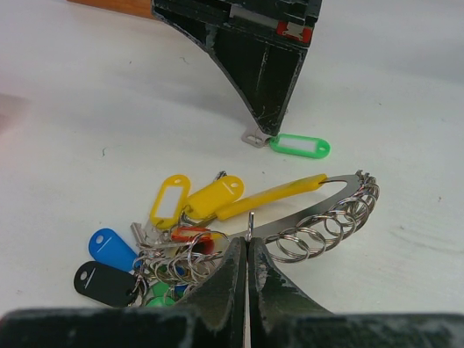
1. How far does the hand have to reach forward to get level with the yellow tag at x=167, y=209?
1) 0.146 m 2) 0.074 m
2
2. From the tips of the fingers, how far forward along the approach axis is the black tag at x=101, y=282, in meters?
0.017 m
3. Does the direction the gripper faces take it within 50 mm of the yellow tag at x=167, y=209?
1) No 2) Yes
1
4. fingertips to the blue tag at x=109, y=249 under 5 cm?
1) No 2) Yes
1
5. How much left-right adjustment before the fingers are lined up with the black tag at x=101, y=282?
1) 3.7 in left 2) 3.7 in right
1
